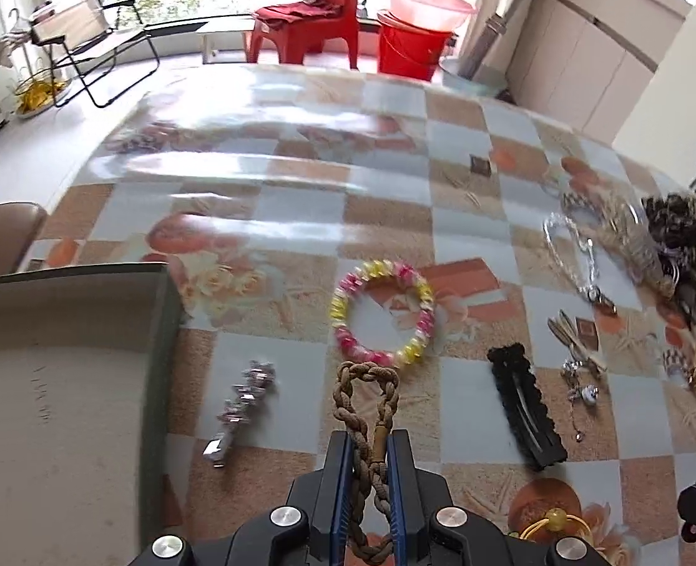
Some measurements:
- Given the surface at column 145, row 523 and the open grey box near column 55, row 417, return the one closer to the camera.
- the surface at column 145, row 523
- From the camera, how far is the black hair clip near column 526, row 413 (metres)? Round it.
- 0.20 meters
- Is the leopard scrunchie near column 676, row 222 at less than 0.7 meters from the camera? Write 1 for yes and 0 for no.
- 1
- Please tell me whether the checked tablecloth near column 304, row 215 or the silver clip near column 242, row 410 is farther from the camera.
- the checked tablecloth
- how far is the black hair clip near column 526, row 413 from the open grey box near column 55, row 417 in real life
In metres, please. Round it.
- 0.28 meters
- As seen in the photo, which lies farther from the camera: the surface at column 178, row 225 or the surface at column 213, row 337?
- the surface at column 178, row 225
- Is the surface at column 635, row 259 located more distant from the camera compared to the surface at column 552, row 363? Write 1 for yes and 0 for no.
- 1
